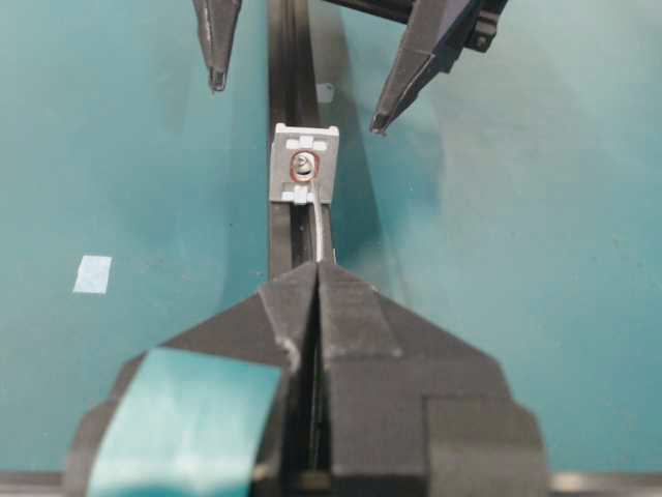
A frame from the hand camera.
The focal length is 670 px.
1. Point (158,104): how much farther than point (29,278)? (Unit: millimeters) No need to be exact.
84
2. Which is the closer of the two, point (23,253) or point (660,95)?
point (23,253)
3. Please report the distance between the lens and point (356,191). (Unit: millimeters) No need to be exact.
286
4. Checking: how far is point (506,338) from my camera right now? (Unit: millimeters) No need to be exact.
236
